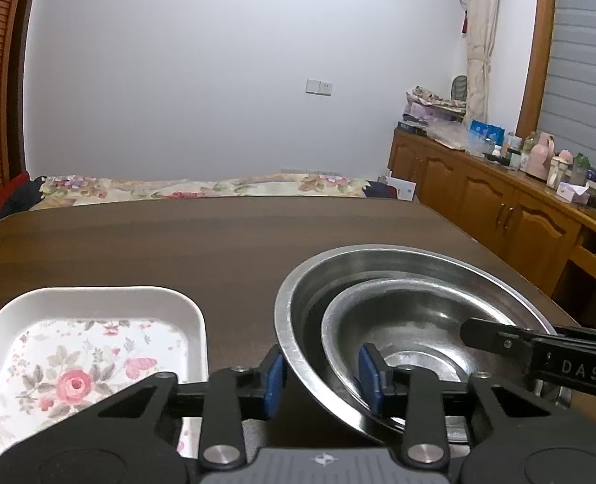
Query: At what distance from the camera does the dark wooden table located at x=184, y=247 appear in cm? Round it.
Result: around 34 centimetres
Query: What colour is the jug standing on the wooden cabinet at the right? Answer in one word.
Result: Pink
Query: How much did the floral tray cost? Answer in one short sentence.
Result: I can't tell the tray's price from the photo.
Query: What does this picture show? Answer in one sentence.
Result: A black gripper is over a dark brown table holding a floral tray and two nested metal bowls, with a bed and a wooden cabinet covered in assorted items in the background.
